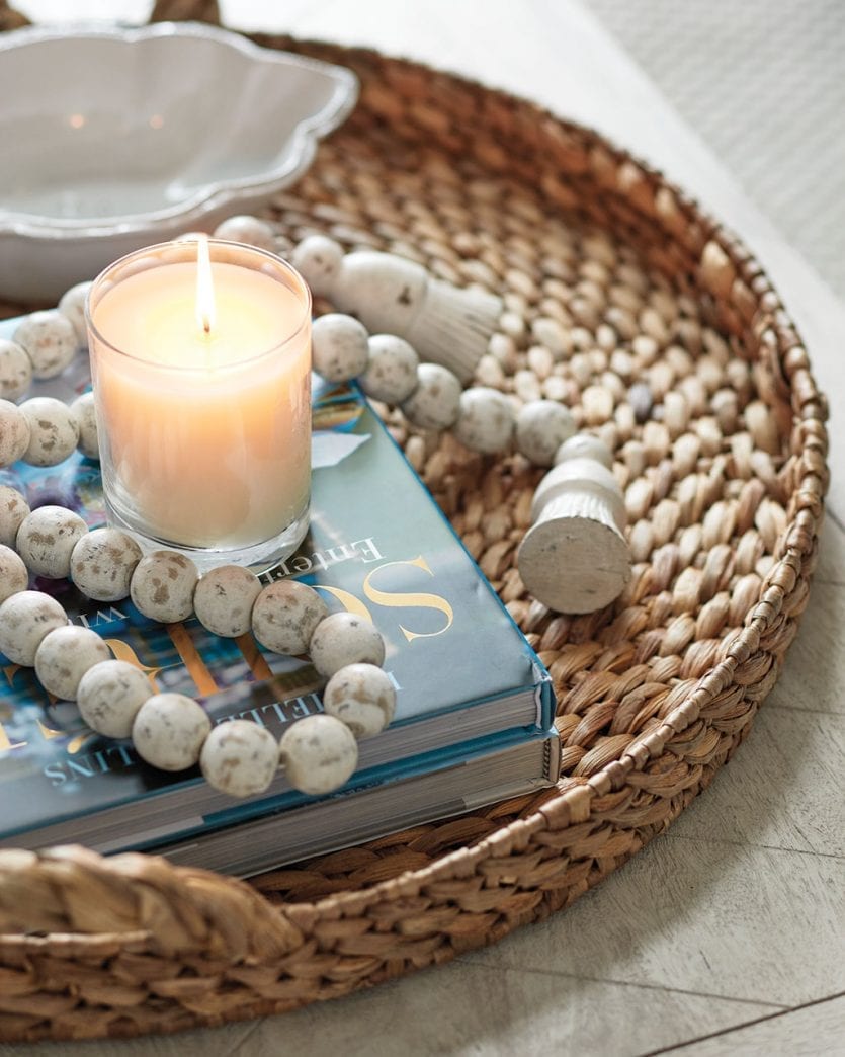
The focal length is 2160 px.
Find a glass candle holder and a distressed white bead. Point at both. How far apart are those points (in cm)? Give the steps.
Glass candle holder: at (203, 399), depth ≈ 72.1 cm
Distressed white bead: at (318, 753), depth ≈ 68.9 cm
Gap across the image ≈ 12.2 cm
Depth gap = 72.1 − 68.9 = 3.2 cm
Total distance = √(gap across the image² + depth gap²) = √(12.2² + 3.2²) = 12.6 cm
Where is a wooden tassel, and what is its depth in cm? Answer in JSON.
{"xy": [576, 539], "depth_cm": 79.3}
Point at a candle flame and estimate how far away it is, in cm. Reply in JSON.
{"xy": [203, 287], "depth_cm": 74.0}
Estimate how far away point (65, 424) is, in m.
0.80
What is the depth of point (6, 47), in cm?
100.9
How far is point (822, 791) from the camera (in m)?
0.78
